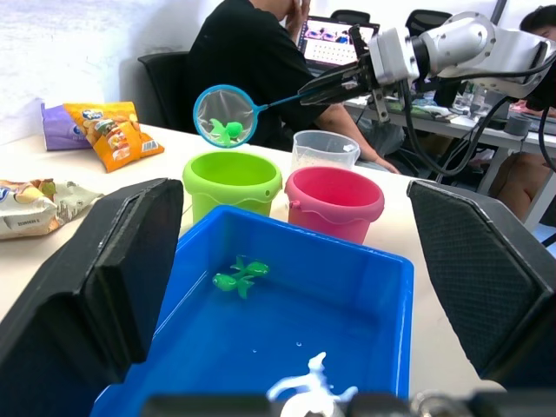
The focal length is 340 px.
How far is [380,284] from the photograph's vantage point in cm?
31.7

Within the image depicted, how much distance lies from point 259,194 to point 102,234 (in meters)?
0.32

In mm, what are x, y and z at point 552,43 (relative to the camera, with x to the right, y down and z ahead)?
(302, -179, 368)

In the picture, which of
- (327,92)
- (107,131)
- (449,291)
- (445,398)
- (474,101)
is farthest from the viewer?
(474,101)

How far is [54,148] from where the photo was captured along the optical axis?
645 millimetres

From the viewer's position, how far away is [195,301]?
0.32m

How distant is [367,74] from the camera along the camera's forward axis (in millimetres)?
367

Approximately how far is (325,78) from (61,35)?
649 mm

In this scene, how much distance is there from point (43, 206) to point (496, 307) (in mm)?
449

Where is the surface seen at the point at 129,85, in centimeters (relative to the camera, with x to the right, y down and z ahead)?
(-40.2, -33.1, 92.5)

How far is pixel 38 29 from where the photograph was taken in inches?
26.70

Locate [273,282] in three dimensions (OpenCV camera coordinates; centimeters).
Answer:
(-0.4, 8.1, 36.1)

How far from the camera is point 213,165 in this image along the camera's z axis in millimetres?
439

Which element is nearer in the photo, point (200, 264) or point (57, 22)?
point (200, 264)

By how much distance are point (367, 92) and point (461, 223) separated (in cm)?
34.1

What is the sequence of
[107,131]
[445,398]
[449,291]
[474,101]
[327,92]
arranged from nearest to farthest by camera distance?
[445,398] → [449,291] → [327,92] → [107,131] → [474,101]

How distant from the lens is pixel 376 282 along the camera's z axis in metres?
0.32

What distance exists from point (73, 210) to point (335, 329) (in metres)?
0.36

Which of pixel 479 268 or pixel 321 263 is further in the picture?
pixel 321 263

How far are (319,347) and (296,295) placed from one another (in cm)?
6.4

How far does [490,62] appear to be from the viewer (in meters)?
0.37

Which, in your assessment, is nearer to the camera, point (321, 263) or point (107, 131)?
point (321, 263)

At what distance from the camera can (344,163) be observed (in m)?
0.50
